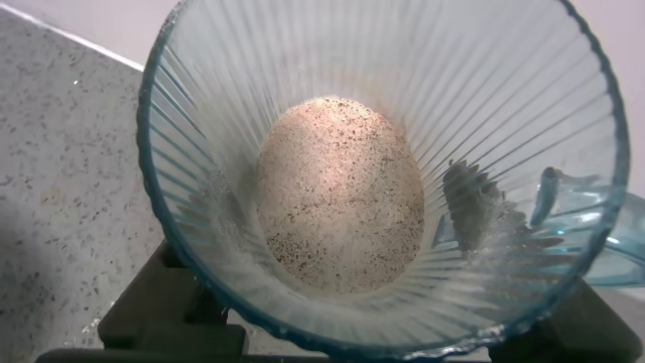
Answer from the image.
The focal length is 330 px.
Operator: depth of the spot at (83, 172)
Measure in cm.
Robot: 24.9 centimetres.
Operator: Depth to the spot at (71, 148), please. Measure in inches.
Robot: 9.9 inches.
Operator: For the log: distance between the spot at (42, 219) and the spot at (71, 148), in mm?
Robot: 58 millimetres.
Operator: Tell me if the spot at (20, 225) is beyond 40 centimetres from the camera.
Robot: No.
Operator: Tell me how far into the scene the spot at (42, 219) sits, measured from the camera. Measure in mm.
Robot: 225 millimetres.
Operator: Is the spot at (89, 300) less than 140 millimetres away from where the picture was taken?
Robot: No.
